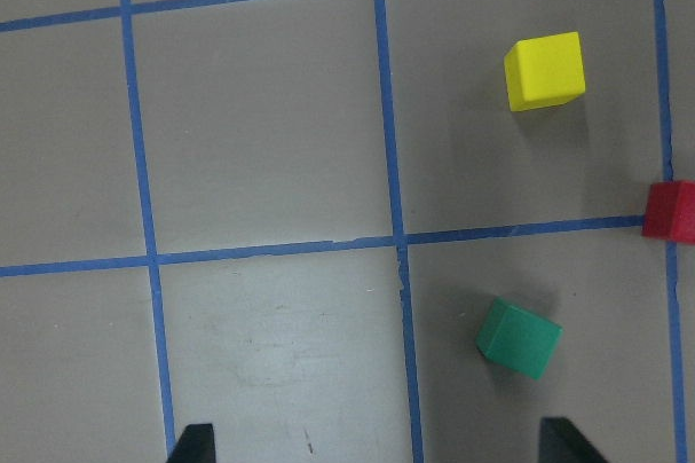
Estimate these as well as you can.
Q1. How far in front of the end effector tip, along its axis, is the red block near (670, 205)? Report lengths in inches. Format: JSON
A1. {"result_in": 11.2}

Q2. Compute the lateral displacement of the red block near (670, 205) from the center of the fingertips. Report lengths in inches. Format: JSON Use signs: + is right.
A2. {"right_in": 10.4}

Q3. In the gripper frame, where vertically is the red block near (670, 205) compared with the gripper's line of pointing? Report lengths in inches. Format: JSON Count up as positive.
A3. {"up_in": 2.2}

